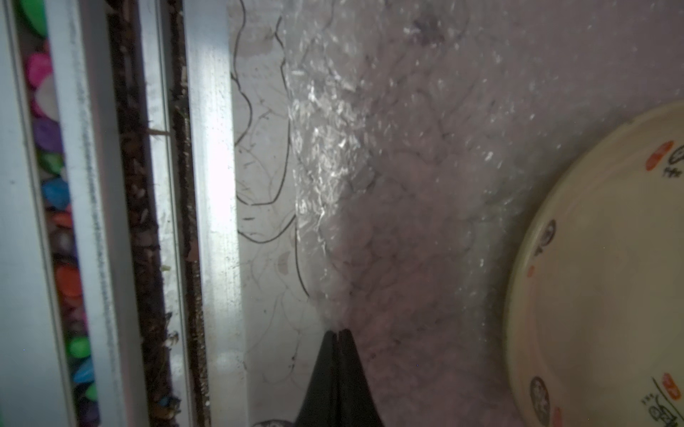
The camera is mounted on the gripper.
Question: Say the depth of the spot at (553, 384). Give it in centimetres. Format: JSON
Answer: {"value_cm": 11.2}

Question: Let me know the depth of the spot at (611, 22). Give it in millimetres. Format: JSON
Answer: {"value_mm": 102}

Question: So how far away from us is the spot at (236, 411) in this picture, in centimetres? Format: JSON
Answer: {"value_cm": 10.0}

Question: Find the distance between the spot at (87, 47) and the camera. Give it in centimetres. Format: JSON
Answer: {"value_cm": 7.6}

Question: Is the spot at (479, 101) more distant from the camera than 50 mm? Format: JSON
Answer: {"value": true}

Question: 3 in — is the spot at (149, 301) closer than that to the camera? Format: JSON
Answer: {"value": false}

